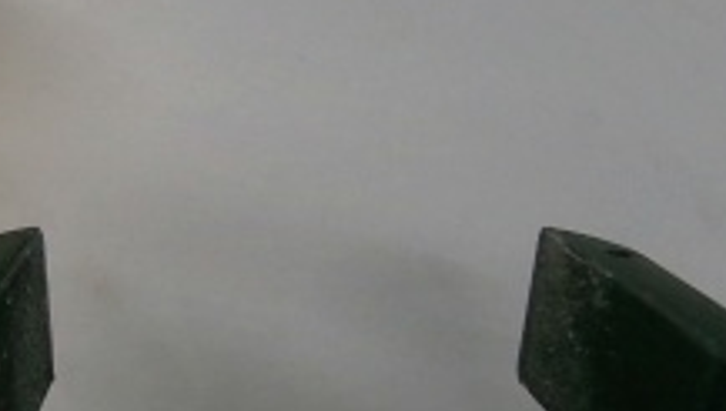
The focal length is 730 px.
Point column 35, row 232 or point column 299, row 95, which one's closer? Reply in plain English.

It looks like point column 35, row 232 is nearer.

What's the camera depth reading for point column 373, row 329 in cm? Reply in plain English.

I'd estimate 14 centimeters.

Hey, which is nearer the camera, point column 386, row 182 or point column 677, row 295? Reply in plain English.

That would be point column 677, row 295.

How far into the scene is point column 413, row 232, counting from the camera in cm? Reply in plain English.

I'd estimate 15 centimeters.

